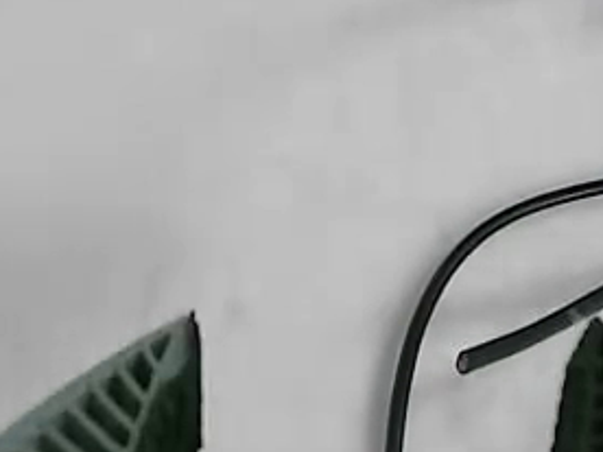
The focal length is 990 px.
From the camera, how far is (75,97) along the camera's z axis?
196mm

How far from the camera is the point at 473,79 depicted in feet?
0.674

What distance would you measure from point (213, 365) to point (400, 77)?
0.228ft

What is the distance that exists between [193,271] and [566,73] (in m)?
0.087

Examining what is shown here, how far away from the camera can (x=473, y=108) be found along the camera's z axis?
20.4 centimetres

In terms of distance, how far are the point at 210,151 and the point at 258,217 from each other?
0.016 m

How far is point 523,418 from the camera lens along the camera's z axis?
0.194 meters

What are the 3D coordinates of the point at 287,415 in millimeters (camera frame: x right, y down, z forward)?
(-3, 35, 189)

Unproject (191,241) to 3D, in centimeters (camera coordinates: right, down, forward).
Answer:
(-2.2, 0.3, 19.3)

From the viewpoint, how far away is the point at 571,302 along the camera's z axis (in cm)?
19.9

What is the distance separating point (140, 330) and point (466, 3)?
0.313 feet

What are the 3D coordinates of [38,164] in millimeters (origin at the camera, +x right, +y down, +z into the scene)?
(-52, -12, 193)

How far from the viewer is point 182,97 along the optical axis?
198 mm

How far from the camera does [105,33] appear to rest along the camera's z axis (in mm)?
199

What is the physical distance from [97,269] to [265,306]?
33 millimetres

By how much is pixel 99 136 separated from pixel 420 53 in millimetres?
68

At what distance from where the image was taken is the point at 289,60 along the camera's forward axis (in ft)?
0.662

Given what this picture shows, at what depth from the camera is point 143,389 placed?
11.4 centimetres
